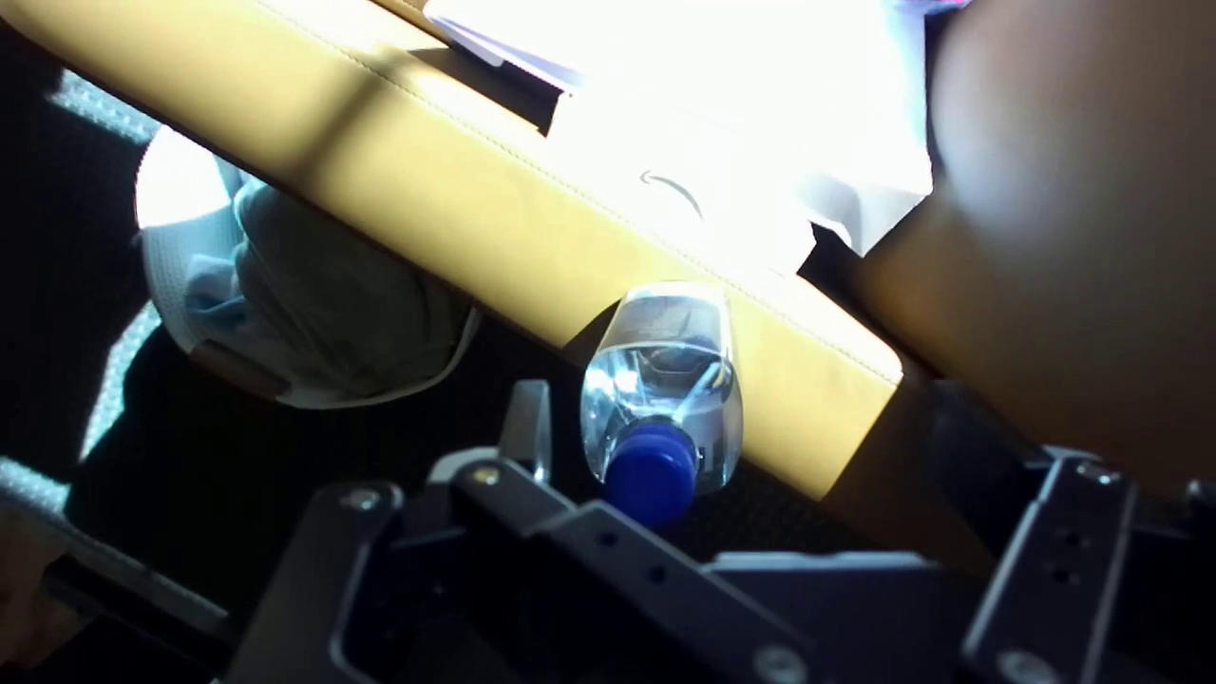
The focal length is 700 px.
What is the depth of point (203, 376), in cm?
119.9
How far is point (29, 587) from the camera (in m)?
1.40
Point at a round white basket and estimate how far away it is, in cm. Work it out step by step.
Pixel: (313, 305)
Edge pixels: (136, 219), (432, 385)
Size in pixels = √((432 − 136)² + (385 − 219)²) = 339 px
Real size ≈ 39.2 cm
Distance = focal length × real size ÷ size in pixels = 700 × 39.2 ÷ 339 = 80.9 cm
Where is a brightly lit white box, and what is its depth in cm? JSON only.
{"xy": [741, 123], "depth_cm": 41.8}
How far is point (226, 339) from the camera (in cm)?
83.9
